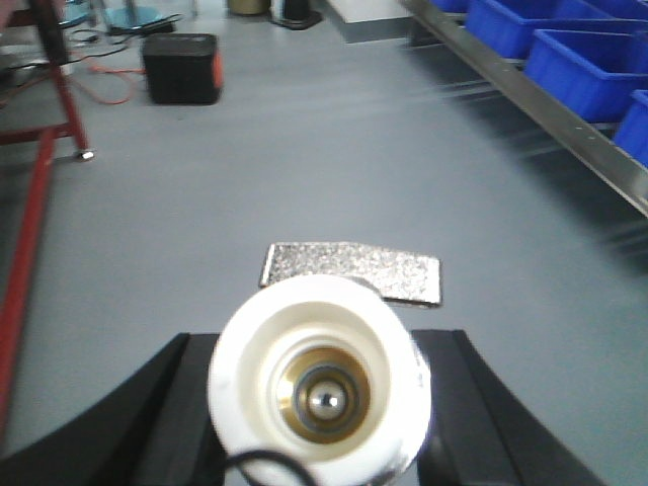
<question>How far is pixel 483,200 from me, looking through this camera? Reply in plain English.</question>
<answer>Pixel 483,200 appears at a camera distance of 1.863 meters.</answer>
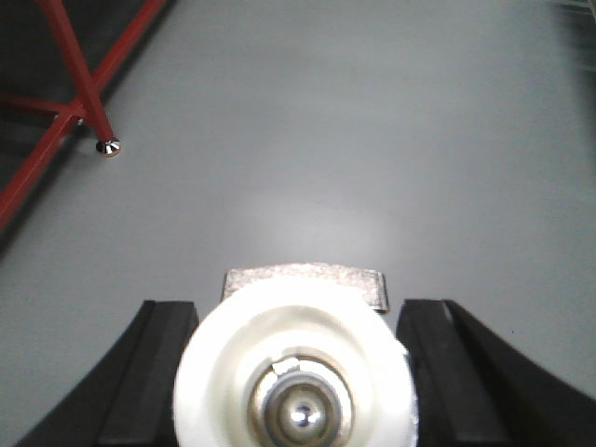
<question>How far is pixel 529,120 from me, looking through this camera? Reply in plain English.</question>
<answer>Pixel 529,120 appears at a camera distance of 1.557 meters.</answer>
